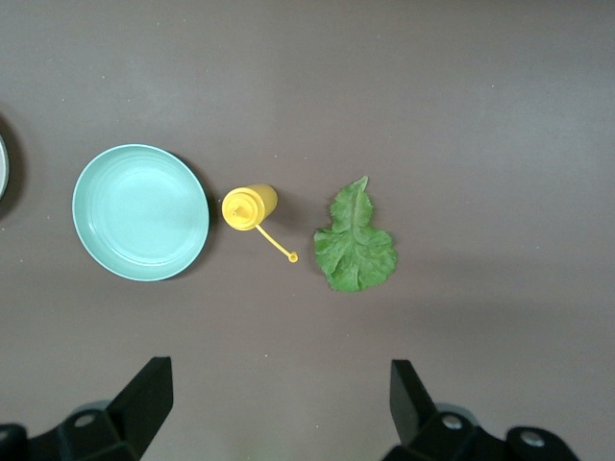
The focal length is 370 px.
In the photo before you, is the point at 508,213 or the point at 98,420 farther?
the point at 508,213

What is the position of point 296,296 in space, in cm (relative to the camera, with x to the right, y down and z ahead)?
(-2.1, 9.9, 57.4)

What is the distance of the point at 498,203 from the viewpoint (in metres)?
0.537

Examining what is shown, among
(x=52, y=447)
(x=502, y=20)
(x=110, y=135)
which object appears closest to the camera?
(x=52, y=447)

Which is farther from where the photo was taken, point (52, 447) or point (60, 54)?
point (60, 54)

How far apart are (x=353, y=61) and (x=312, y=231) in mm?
244

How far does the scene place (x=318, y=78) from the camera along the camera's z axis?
0.514 meters

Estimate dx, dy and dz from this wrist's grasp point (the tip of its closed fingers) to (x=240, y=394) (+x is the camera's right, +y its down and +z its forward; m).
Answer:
(-0.103, 0.207, 0.446)

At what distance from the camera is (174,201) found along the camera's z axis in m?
0.544

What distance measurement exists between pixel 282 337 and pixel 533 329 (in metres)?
0.390

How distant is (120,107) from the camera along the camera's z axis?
529 mm

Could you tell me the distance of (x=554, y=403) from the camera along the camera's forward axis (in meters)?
0.593

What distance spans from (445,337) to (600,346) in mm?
240

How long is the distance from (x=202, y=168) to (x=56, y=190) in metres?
0.228

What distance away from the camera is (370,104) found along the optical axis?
20.41 inches

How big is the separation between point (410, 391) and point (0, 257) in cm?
69.0

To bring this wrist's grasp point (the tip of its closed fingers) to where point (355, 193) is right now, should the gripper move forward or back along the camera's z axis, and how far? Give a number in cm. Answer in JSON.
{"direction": "forward", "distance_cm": 37.1}

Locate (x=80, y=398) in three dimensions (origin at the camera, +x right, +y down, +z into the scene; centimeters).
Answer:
(-38.6, 27.9, 61.9)

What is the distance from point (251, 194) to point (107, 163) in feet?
0.865

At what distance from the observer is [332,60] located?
509 mm

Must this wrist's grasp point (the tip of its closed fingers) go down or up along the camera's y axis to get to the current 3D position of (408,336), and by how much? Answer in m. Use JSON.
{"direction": "down", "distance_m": 0.104}

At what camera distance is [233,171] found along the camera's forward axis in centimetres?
54.1

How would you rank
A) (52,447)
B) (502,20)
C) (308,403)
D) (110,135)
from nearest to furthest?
1. (52,447)
2. (502,20)
3. (110,135)
4. (308,403)

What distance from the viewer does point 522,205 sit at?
53.7cm

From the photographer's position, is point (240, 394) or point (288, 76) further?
point (240, 394)

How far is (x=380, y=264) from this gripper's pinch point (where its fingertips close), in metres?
0.407

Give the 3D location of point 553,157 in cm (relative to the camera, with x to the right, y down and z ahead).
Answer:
(34.5, -10.7, 52.3)
